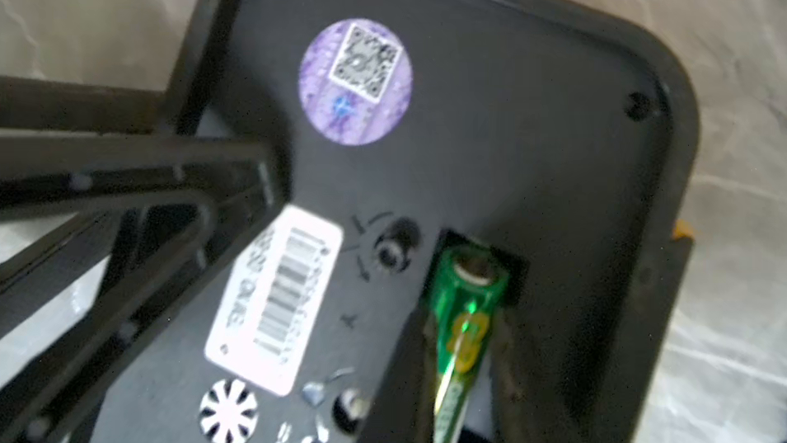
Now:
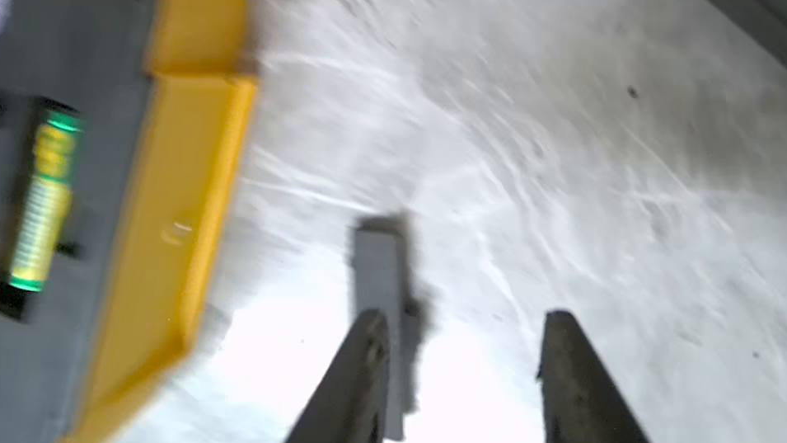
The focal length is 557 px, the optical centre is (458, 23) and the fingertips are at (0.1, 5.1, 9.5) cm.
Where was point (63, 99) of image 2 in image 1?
[490, 240]
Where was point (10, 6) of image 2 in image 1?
[408, 99]
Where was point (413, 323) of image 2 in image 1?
out of view
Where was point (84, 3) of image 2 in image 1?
[547, 113]
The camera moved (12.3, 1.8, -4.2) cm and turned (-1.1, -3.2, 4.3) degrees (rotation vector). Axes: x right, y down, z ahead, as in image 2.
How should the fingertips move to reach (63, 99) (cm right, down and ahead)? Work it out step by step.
In image 1: (490, 240)
Lens distortion: small
Corrected for the turn = (490, 240) rotated by (1.1, 3.2, -4.3) degrees = (537, 225)
Shift in x = 537 - 63 = 474 px
Pixels from centre = 537 - 458 = 79 px
Depth = (focal length * move right - pixels from centre * move ahead) / shift = (557 * 12.3 - 79 * (-4.2)) / 474 = (6851.1 - (-331.8)) / 474 = 7182.9 / 474 = 15.2 cm
Right of the camera ~ -10.8 cm
Down from the camera ~ 1.9 cm
Offset = (right, down, depth) - fingertips = (-10.8, 1.9, 15.2) - (0.1, 5.1, 9.5) = (-10.9, -3.2, 5.7) cm
If I closed now, would that point be between the fingertips? no
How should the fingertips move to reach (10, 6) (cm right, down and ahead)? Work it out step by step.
In image 1: (408, 99)
Lens distortion: small
Corrected for the turn = (408, 99) rotated by (1.1, 3.2, -4.3) degrees = (445, 90)
Shift in x = 445 - 10 = 435 px
Pixels from centre = 445 - 458 = -13 px
Depth = (focal length * move right - pixels from centre * move ahead) / shift = (557 * 12.3 - (-13) * (-4.2)) / 435 = (6851.1 - 54.6) / 435 = 6796.5 / 435 = 15.6 cm
Right of the camera = (x - centre x) * depth / focal length = (10 - 458) * 15.6 / 557 = -12.5 cm
Down from the camera = (y - centre y) * depth / focal length = (6 - 23) * 15.6 / 557 = -0.5 cm
Offset = (right, down, depth) - fingertips = (-12.5, -0.5, 15.6) - (0.1, 5.1, 9.5) = (-12.6, -5.6, 6.1) cm
If I closed now, would that point be between the fingertips? no
